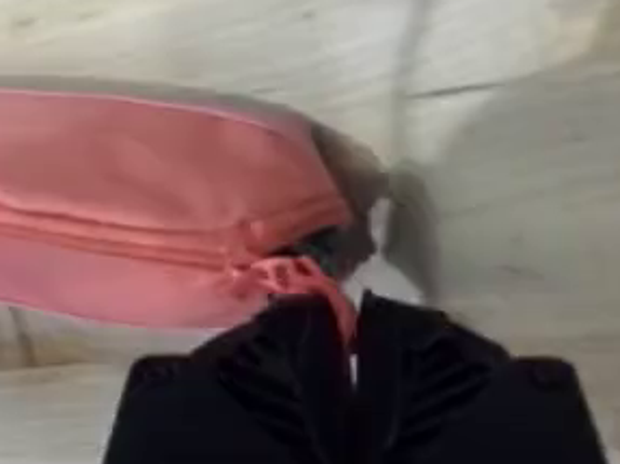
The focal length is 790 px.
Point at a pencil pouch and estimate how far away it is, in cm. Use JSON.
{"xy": [117, 210], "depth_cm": 22.3}
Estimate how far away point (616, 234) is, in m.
0.26
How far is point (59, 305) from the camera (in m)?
0.28
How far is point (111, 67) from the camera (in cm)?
30.8
